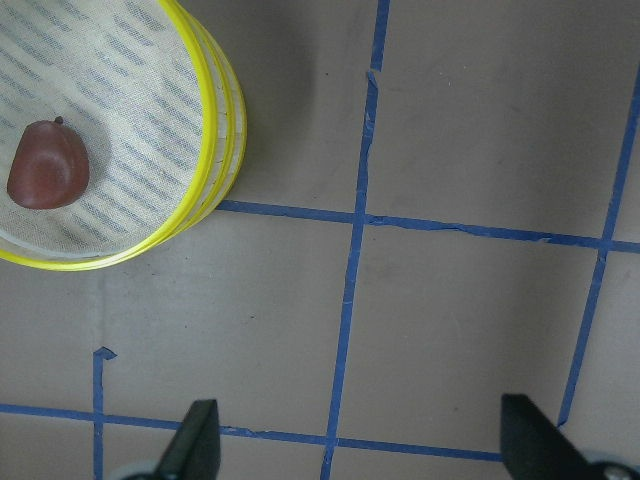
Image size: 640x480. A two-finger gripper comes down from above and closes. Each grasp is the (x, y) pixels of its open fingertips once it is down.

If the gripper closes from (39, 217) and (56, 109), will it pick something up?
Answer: Yes

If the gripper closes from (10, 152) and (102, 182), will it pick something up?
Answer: Yes

